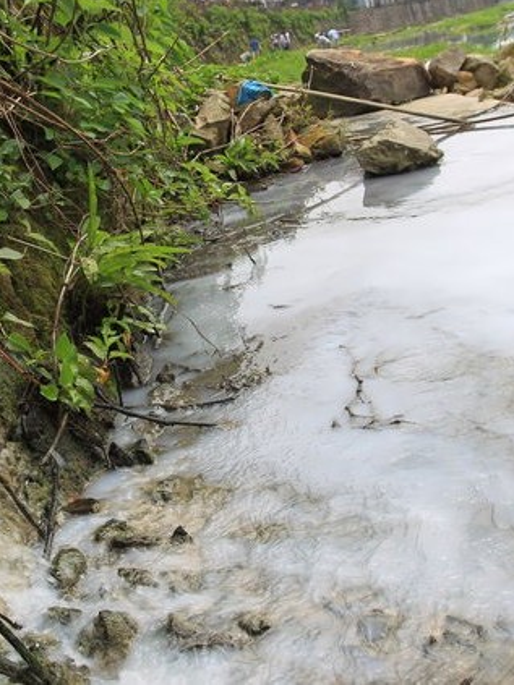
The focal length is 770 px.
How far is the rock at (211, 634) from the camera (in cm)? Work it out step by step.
Edges: (161, 627), (247, 642)
Physical span ≈ 18.1 cm
Span in pixels = √((247 − 161)² + (642 − 627)²) = 87 px
Distance from the camera = focal length × physical span ÷ span in pixels = 770 × 18.1 ÷ 87 = 160.2 cm
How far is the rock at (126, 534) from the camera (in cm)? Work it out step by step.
Edges: (95, 531), (159, 542)
Physical span ≈ 16.7 cm
Span in pixels = √((159 − 95)² + (542 − 531)²) = 65 px
Distance from the camera = focal length × physical span ÷ span in pixels = 770 × 16.7 ÷ 65 = 197.8 cm
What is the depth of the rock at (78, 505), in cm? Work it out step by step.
Edges: (62, 507), (98, 505)
Physical span ≈ 10.2 cm
Span in pixels = √((98 − 62)² + (507 − 505)²) = 36 px
Distance from the camera = focal length × physical span ÷ span in pixels = 770 × 10.2 ÷ 36 = 218.2 cm
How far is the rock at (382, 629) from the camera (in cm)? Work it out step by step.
Edges: (356, 624), (402, 624)
Physical span ≈ 9.3 cm
Span in pixels = 402 − 356 = 46 px
Distance from the camera = focal length × physical span ÷ span in pixels = 770 × 9.3 ÷ 46 = 155.7 cm
